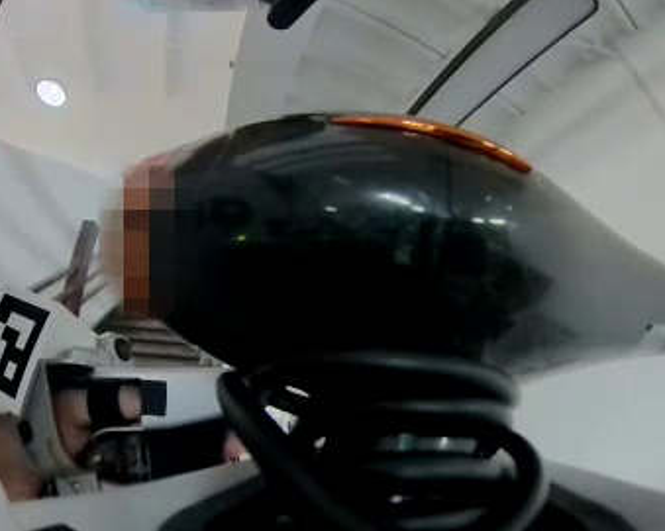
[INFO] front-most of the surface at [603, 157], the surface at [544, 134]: the surface at [603, 157]
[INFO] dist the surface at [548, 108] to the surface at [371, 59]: 3.0 feet
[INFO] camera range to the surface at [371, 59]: 4.2 feet
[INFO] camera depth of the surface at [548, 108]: 3.9 feet
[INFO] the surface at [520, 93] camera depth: 4.1 feet
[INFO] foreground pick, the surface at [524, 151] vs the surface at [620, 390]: the surface at [620, 390]
